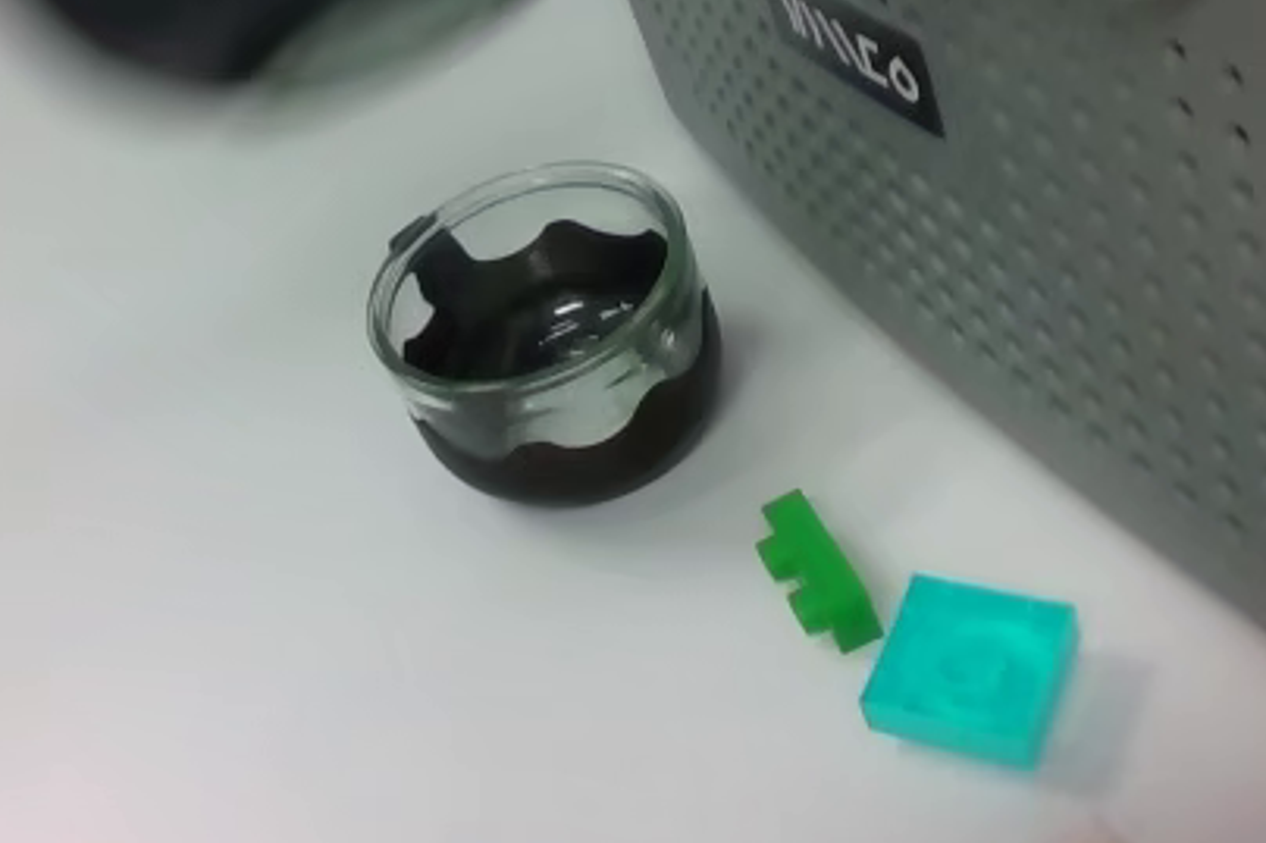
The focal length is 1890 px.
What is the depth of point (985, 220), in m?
0.345
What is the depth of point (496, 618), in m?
0.420
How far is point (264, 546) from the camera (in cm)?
46.1
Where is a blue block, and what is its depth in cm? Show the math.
Pixel: (969, 675)
Edge pixels: (885, 645), (1061, 691)
Apparent span = √((1061 - 885)² + (691 - 645)²) = 182 px
True span ≈ 3.3 cm
Depth = focal length × true span / apparent span = 1890 × 3.3 / 182 = 34.3 cm
